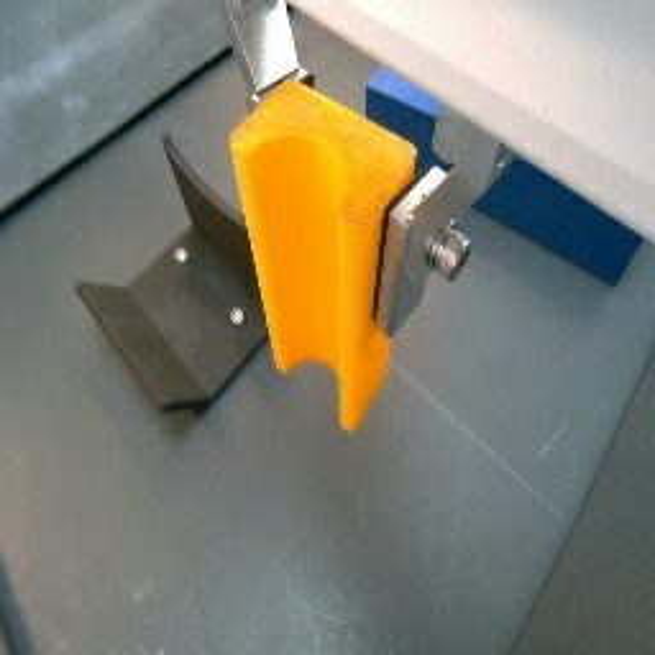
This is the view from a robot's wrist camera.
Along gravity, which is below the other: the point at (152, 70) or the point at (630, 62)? The point at (152, 70) is lower.
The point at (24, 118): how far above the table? Its height is 4.1 centimetres.
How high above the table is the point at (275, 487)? Its height is 0.0 centimetres.
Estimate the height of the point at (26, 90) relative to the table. Its height is 5.2 centimetres.
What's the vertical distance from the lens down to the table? The camera is at 24.5 centimetres.
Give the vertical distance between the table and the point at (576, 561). It's 1.6 centimetres up.
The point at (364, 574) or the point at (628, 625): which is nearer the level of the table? It's the point at (364, 574).
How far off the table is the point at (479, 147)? It's 18.6 centimetres up.
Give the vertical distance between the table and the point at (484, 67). It's 20.5 centimetres up.
